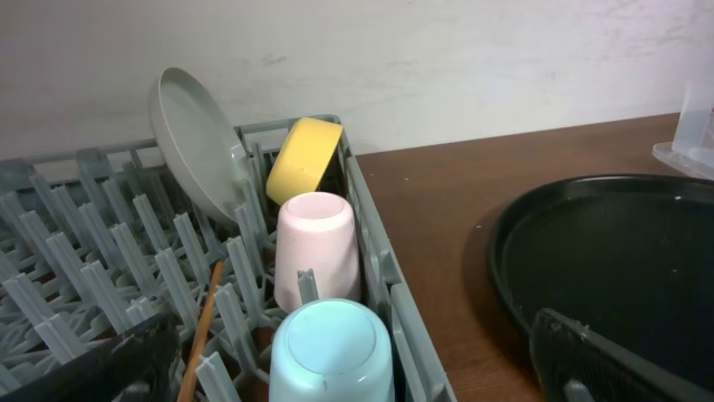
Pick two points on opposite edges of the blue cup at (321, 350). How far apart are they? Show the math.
Actual size ≈ 5.6 cm
Edge pixels: (272, 350), (391, 350)
Size in pixels = 391 - 272 = 119 px
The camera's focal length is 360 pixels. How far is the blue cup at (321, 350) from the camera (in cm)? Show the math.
Distance = focal length · actual size / size in pixels = 360 · 5.6 / 119 = 16.9 cm
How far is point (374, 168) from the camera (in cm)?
57.6
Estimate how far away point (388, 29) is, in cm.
53.8
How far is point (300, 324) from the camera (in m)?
0.18
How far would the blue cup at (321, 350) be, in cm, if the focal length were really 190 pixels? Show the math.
Distance = focal length · actual size / size in pixels = 190 · 5.6 / 119 = 8.9 cm
